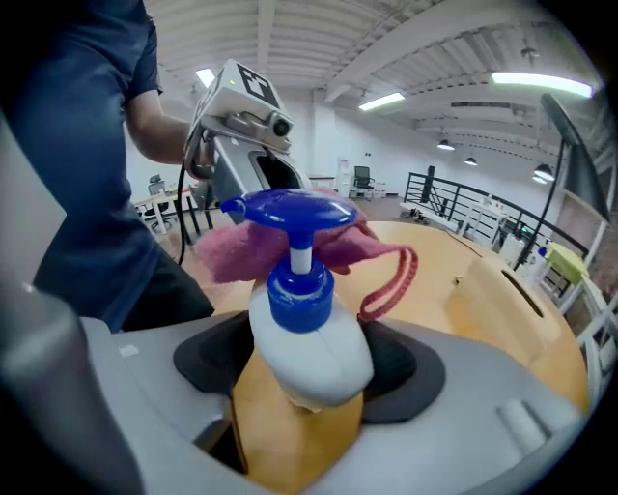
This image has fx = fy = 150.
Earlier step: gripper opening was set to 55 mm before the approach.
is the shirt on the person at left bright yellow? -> No, the shirt is dark blue.
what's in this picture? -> A fisheye wrist-camera view of a gripper holding a white bottle with a blue pump top over a round wooden table, with a pink cloth and a person holding another device behind it.
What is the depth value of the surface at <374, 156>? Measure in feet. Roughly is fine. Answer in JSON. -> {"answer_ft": 12}
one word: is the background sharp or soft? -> Soft
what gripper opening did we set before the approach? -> 55 mm
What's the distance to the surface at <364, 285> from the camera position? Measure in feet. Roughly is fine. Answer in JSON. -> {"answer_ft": 1}
